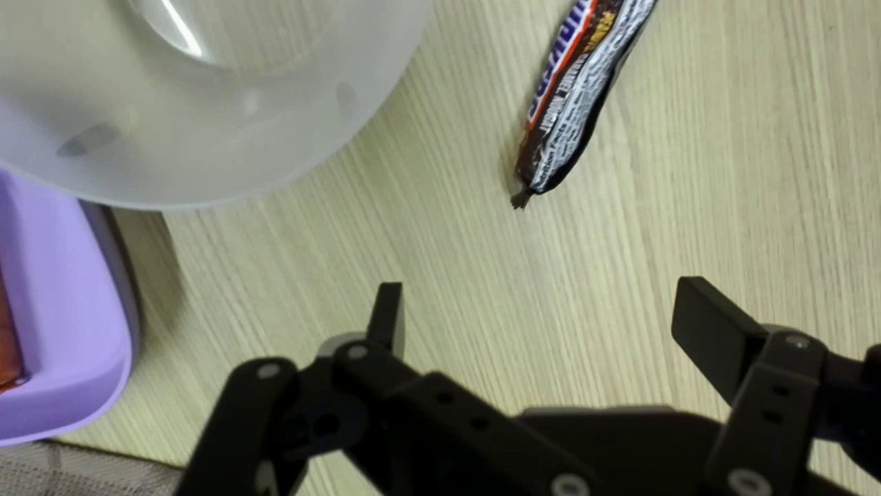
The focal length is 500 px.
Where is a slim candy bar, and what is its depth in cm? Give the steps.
Location: (572, 90)
Edges: (541, 76), (603, 105)
Size in pixels = √((603 − 541)² + (105 − 76)²) = 68 px
True size ≈ 3.2 cm
Depth = focal length × true size ÷ size in pixels = 500 × 3.2 ÷ 68 = 23.5 cm
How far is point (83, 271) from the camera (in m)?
0.277
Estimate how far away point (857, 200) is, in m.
0.277
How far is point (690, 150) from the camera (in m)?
0.266
